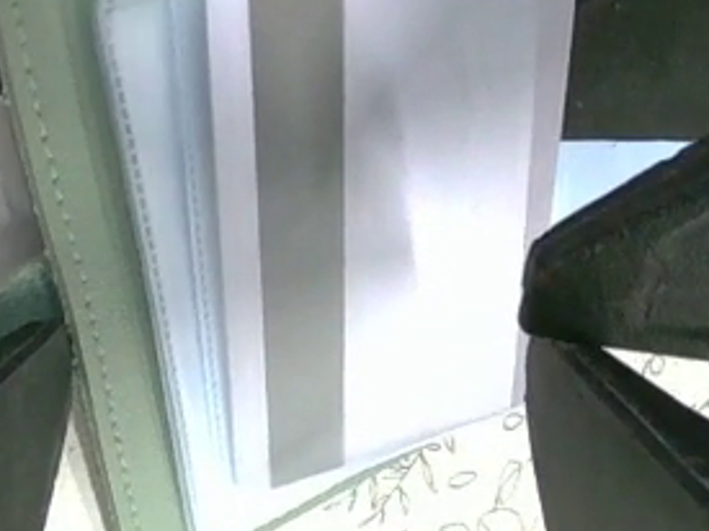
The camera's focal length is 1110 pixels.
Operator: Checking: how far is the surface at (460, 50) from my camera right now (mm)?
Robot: approx. 152 mm
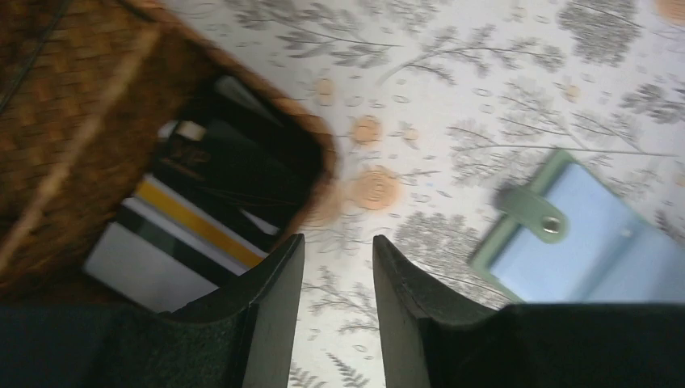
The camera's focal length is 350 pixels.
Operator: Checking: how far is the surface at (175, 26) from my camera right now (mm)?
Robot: approx. 140 mm
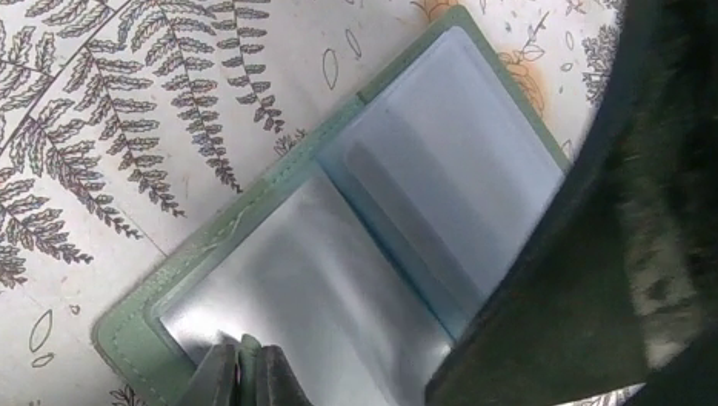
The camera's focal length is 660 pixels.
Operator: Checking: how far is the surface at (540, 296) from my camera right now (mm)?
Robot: approx. 157 mm
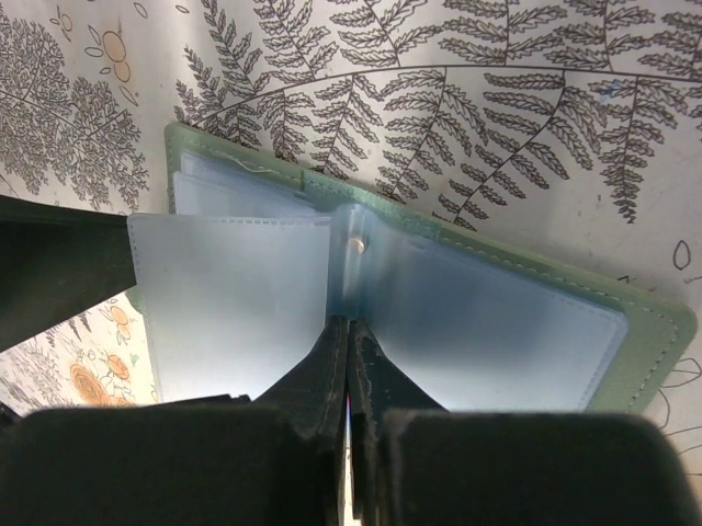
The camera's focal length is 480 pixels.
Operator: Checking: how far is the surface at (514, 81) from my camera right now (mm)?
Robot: approx. 100 mm
